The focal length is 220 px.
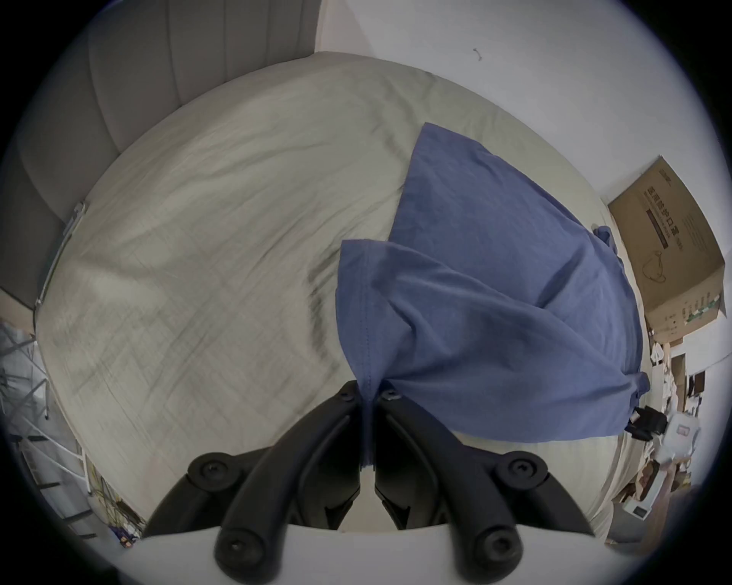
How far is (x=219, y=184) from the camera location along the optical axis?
0.152m

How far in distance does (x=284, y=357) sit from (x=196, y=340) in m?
0.061

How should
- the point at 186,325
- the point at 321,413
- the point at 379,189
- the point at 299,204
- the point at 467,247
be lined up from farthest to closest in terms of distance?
the point at 467,247 > the point at 379,189 > the point at 299,204 > the point at 186,325 > the point at 321,413

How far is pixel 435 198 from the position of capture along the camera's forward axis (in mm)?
208

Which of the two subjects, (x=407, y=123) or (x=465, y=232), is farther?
(x=407, y=123)

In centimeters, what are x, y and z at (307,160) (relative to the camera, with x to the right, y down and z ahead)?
(-5.7, -12.7, 17.8)

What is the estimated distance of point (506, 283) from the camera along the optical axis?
20.0 cm

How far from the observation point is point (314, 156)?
18.1 cm

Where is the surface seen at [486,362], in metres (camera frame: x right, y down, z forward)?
(0.105, 0.060, 0.166)

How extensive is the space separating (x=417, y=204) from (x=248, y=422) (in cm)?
22.3

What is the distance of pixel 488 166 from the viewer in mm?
253

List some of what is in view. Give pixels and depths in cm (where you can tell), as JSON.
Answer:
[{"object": "shirt", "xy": [474, 317], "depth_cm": 17.8}, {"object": "grey padded headboard", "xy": [158, 71]}]

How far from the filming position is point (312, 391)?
0.369ft

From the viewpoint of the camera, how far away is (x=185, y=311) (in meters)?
0.111

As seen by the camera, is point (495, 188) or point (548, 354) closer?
point (548, 354)

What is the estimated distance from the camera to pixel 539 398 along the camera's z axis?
0.153 metres

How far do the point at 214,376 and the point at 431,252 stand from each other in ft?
0.641

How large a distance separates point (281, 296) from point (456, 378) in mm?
146
